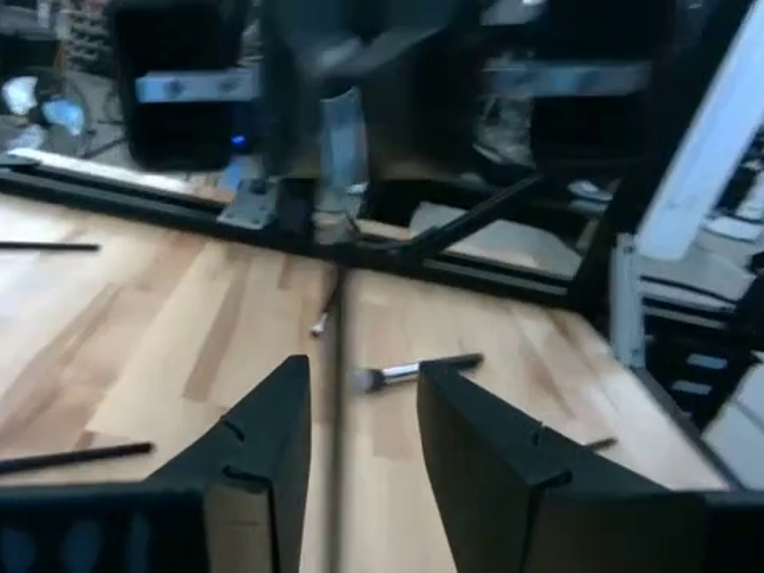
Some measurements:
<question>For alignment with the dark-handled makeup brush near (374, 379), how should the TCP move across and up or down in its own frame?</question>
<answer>right by 1.1 in, down by 5.6 in</answer>
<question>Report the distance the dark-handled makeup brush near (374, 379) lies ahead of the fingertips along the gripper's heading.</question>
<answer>approx. 9.9 in</answer>
